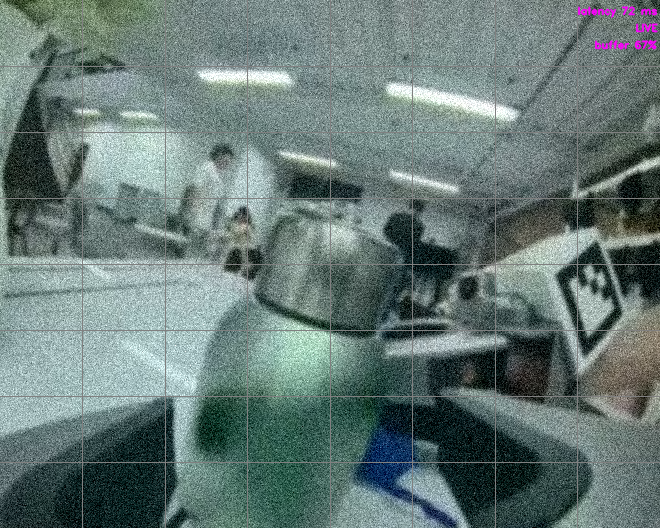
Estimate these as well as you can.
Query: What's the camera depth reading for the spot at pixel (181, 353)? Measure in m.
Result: 0.23 m
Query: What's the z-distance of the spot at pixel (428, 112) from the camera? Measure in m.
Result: 3.03 m
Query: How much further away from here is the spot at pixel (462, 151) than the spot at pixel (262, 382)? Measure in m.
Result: 3.74 m
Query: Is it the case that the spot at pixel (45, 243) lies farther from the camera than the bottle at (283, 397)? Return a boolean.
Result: True
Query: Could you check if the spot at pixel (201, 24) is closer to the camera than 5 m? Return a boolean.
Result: True
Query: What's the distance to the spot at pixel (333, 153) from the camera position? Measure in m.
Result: 4.80 m
